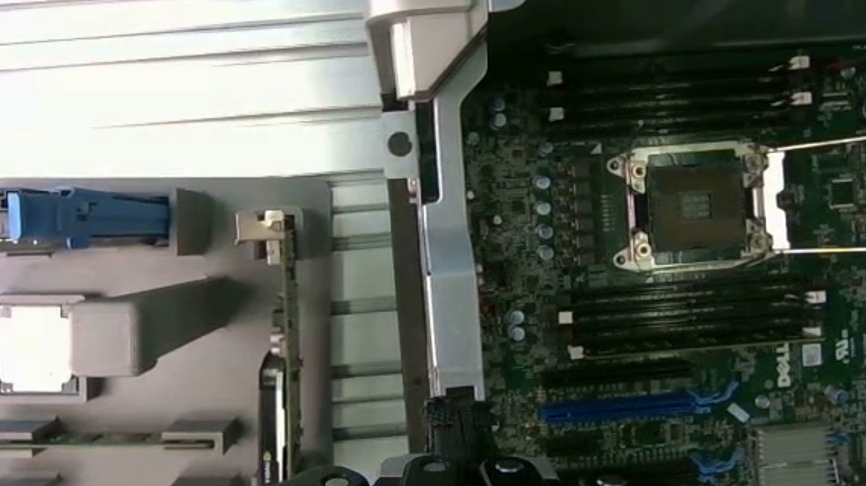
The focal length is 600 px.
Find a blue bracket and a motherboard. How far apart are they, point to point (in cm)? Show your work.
Blue bracket: at (71, 217), depth ≈ 23.0 cm
Motherboard: at (691, 235), depth ≈ 35.1 cm
Difference in the image plane ≈ 29.5 cm
Depth difference = 35.1 - 23.0 = 12.1 cm
Distance = √(difference in the image plane² + depth difference²) = √(29.5² + 12.1²) = 31.9 cm
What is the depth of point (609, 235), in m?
0.352
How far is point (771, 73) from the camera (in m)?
0.348
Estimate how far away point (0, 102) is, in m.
0.368
